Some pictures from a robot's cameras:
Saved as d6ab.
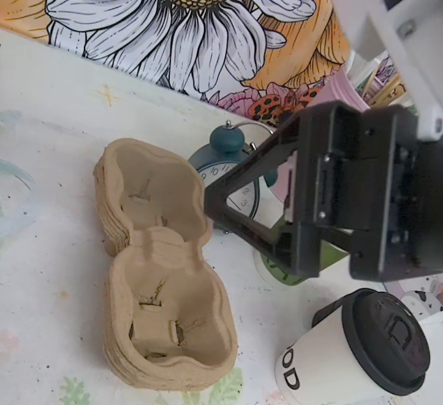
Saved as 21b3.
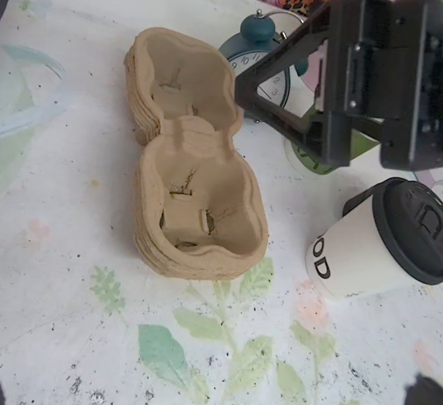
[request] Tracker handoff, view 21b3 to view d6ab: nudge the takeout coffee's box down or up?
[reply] Down
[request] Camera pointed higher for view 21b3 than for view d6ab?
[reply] No
